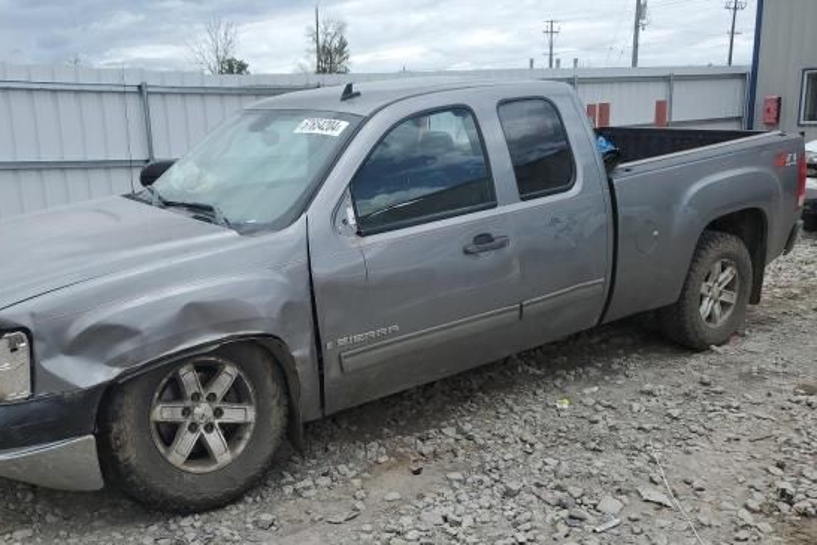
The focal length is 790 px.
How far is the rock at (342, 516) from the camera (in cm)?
341.6
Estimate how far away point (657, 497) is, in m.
3.482
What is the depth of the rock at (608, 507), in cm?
341.6
